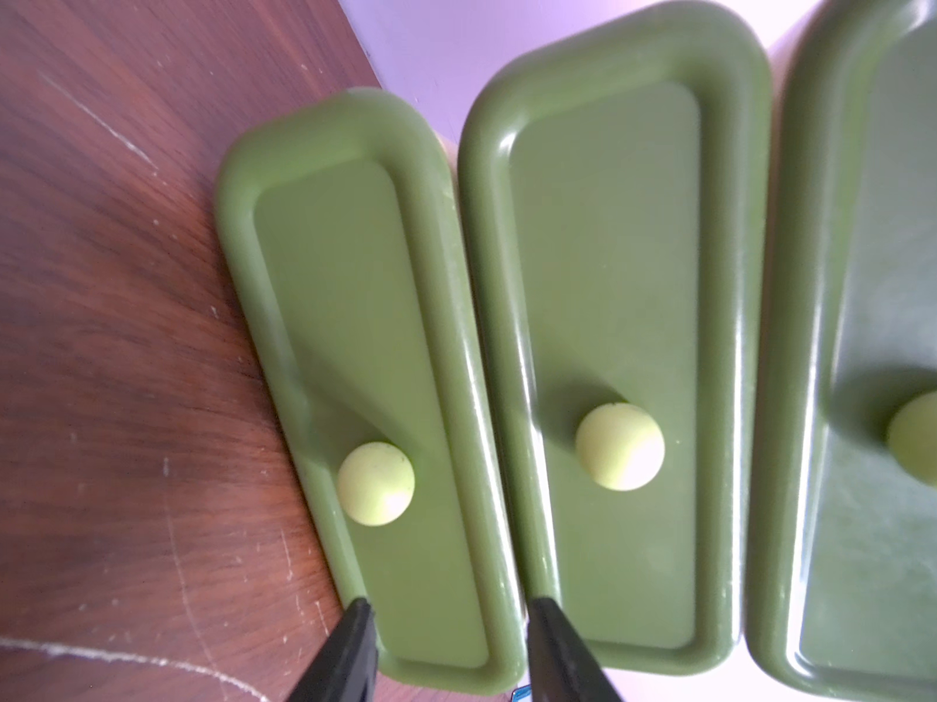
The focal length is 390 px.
[request] What distance along the pointing axis separates the jaws from the pale knob at pixel (618, 442) in millimetres?
[reply] 29 mm or so.
[request] In end-effector terms, how much left/right and up/down until the tool tip points at the pale knob at pixel (618, 442) in millimetres?
[reply] Correction is 48 mm to the right and 24 mm up.
